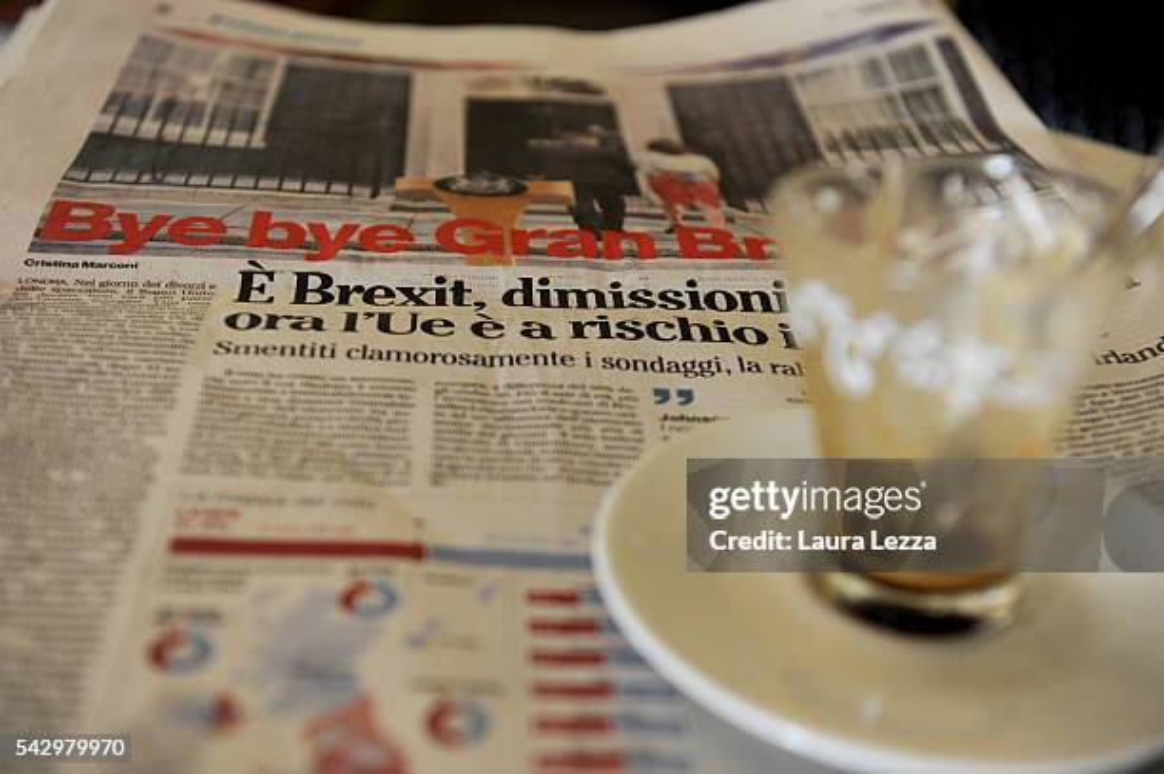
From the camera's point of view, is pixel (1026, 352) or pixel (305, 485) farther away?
pixel (305, 485)
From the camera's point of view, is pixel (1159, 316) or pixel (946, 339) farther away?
pixel (1159, 316)
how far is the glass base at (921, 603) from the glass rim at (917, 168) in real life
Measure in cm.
~8cm
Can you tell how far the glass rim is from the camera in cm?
~38cm
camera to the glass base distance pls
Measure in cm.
~36cm
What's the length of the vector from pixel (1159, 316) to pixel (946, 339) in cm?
~16cm
